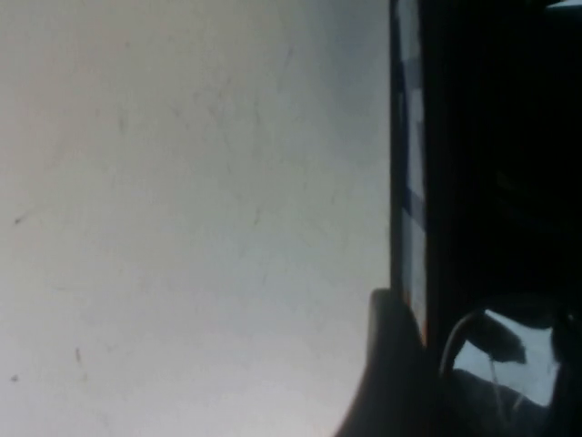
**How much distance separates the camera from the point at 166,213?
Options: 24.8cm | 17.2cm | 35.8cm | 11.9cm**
17.2cm

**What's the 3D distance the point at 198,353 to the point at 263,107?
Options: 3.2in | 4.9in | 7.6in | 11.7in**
3.2in

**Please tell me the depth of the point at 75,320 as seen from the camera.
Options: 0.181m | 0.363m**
0.181m

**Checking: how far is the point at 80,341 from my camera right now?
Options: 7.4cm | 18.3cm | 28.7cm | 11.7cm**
18.3cm

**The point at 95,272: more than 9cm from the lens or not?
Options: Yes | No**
Yes

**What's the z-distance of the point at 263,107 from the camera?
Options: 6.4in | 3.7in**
6.4in

